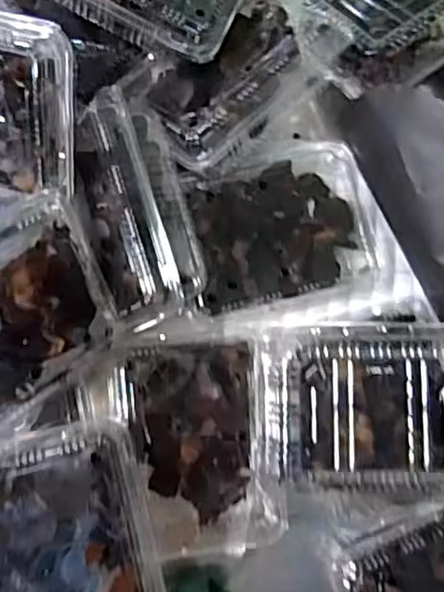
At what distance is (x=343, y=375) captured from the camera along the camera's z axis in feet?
1.51

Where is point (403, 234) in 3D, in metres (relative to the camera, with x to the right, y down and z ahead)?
(0.154, -0.052, 0.537)

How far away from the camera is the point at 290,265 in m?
0.54

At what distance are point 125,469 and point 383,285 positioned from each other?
0.942 ft

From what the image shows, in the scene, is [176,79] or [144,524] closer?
[144,524]

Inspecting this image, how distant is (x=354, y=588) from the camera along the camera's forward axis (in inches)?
20.19

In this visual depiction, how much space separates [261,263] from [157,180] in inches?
4.46

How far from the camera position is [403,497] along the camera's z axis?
1.742 feet

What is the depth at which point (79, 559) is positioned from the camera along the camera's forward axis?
44.6 centimetres

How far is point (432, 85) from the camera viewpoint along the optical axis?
1.899 ft

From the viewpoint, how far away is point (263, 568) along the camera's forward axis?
0.55 meters

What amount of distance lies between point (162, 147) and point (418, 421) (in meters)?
0.28

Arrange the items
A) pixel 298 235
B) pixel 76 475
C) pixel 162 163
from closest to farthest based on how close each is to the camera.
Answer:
1. pixel 76 475
2. pixel 162 163
3. pixel 298 235

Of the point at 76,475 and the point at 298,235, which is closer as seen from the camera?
the point at 76,475

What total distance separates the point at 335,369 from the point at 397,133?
196 mm

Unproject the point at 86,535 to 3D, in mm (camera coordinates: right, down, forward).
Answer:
(-95, 167, 445)

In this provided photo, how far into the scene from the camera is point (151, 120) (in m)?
0.50

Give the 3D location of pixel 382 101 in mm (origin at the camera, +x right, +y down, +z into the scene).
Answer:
(129, -156, 504)

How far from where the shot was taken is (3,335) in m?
0.43

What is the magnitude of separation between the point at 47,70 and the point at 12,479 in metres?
0.28

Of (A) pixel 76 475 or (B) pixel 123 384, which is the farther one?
(B) pixel 123 384

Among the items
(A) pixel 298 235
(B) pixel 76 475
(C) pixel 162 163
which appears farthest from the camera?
(A) pixel 298 235

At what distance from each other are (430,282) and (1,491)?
372mm
